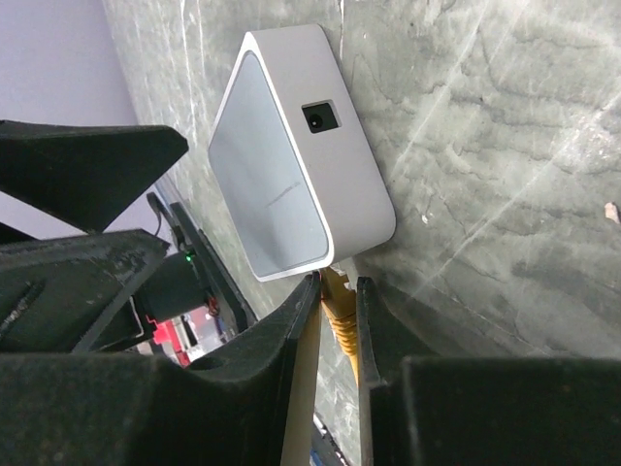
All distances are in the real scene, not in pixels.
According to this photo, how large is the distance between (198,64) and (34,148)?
99 mm

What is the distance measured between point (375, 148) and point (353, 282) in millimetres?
60

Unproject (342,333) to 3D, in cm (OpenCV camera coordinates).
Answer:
(1.2, 3.6, 15.0)

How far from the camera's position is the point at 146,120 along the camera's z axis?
0.524 meters

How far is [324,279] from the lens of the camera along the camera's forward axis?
0.149 m

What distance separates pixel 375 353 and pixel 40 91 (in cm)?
61.9

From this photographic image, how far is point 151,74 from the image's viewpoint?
15.43 inches

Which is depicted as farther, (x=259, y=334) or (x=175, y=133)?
(x=175, y=133)

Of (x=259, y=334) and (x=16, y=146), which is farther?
(x=16, y=146)

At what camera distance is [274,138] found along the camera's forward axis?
126mm

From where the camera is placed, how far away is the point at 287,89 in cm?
11.6

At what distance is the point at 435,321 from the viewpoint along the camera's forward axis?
123mm

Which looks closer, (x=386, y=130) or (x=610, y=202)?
(x=610, y=202)

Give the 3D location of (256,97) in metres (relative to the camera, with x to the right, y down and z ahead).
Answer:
(-0.016, -0.040, 0.127)

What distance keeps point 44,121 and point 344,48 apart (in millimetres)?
583

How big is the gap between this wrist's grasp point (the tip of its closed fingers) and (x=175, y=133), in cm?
10.6

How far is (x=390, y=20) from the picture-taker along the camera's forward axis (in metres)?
0.098

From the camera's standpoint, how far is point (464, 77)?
0.275 feet

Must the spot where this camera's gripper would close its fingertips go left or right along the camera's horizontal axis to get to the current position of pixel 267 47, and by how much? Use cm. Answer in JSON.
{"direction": "left", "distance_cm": 2.2}

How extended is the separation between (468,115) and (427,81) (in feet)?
0.045

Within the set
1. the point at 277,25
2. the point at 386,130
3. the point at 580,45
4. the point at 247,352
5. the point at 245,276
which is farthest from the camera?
the point at 245,276

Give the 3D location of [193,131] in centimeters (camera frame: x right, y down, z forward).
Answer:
(-8.4, -7.4, 31.9)

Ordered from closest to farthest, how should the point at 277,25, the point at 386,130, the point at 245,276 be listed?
the point at 386,130
the point at 277,25
the point at 245,276

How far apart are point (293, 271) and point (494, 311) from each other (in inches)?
2.89

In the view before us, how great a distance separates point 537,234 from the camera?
0.263ft

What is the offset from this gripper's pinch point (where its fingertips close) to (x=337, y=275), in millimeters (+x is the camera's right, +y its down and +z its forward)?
(-1, -3, 1)

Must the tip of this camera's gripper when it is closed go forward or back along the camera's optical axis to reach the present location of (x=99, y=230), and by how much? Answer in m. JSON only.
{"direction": "forward", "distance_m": 0.076}
